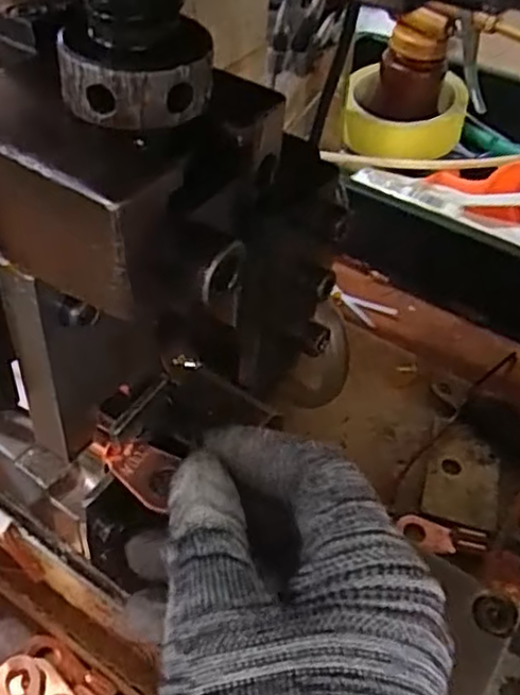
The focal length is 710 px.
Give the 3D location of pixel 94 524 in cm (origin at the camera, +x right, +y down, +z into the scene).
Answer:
(-5.4, 5.8, 22.9)

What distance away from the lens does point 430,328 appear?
18.69 inches

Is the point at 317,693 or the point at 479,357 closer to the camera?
the point at 317,693

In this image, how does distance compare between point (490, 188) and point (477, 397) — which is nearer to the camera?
point (477, 397)

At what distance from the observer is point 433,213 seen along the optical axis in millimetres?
462

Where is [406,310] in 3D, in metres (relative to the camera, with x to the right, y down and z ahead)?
(0.099, -0.025, 0.482)

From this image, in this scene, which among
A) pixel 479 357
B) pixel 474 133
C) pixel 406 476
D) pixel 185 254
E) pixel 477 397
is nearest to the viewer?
pixel 185 254

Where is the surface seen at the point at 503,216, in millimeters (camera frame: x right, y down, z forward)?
(160, -86, 474)

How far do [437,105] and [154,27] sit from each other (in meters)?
0.44

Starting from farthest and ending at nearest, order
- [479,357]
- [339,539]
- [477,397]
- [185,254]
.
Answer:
[479,357] > [477,397] > [339,539] > [185,254]

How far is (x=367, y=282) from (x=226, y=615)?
36.1 centimetres

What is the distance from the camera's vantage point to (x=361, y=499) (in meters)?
0.19

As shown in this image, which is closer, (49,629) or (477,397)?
(49,629)

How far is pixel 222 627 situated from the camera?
162mm

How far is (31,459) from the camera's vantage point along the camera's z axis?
9.05 inches

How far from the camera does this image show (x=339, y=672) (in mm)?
154

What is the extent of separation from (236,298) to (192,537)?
2.48 inches

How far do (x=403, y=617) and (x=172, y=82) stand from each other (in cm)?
12.5

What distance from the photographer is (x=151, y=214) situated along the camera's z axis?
13.7cm

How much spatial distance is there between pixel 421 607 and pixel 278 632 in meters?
0.03

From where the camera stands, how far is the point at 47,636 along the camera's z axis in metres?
0.31

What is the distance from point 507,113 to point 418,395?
1.075 ft

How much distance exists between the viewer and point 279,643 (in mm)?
159
